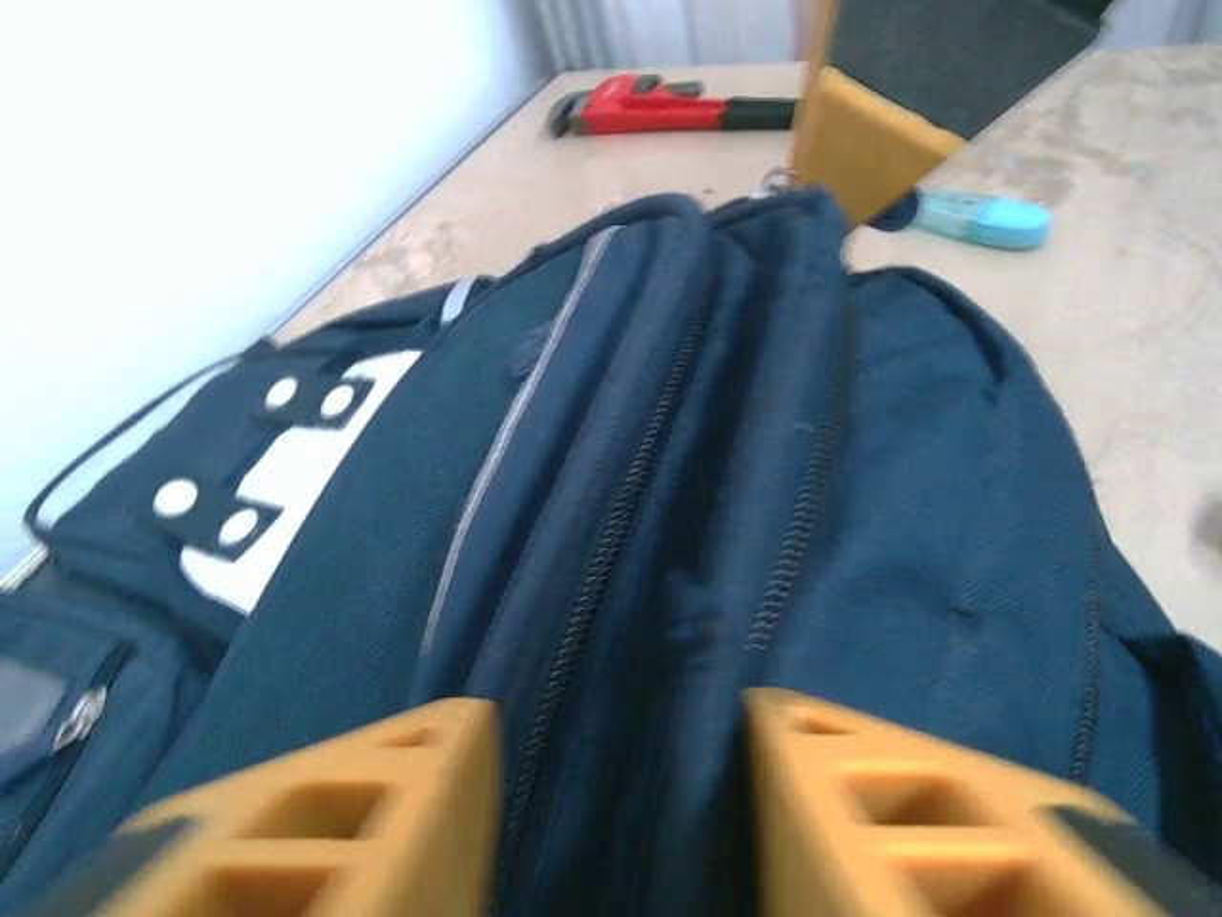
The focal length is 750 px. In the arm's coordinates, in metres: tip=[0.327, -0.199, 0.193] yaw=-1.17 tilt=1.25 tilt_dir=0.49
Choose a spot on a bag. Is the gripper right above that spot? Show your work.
Bag: at (690, 463)
Going straight down, the gripper lands at: (609, 725)
Offset right in the picture ≈ 0.014 m
Offset up in the picture ≈ 0.034 m
Picture right, in the arm's axes = (cos(yaw), sin(yaw)) = (cos(-1.17), sin(-1.17)) = (0.390, -0.921)
Picture up, in the arm's axes = (-sin(yaw), cos(yaw)) = (0.921, 0.390)
Move = offset right · picture right + offset up · picture up = 0.014 · (0.390, -0.921) + 0.034 · (0.921, 0.390) = (0.037, 0.000) m
Target = tip + move = (0.327, -0.199) + (0.037, 0.000) = (0.364, -0.199) m
Length of the move = √(0.037² + 0.000²) = 0.037 m
Lined up (within 0.02 m)? 0.037 ≥ 0.02, so no
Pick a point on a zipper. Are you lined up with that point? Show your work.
Zipper: at (69, 736)
Going straight down, the gripper lands at: (609, 725)
Offset right in the picture ≈ -0.189 m
Offset up in the picture ≈ 0.052 m
Picture right, in the arm's axes = (cos(yaw), sin(yaw)) = (cos(-1.17), sin(-1.17)) = (0.390, -0.921)
Picture up, in the arm's axes = (-sin(yaw), cos(yaw)) = (0.921, 0.390)
Move = offset right · picture right + offset up · picture up = -0.189 · (0.390, -0.921) + 0.052 · (0.921, 0.390) = (-0.026, 0.194) m
Target = tip + move = (0.327, -0.199) + (-0.026, 0.194) = (0.301, -0.005) m
Length of the move = √((-0.026)² + 0.194²) = 0.196 m
Lined up (within 0.02 m)? 0.196 ≥ 0.02, so no
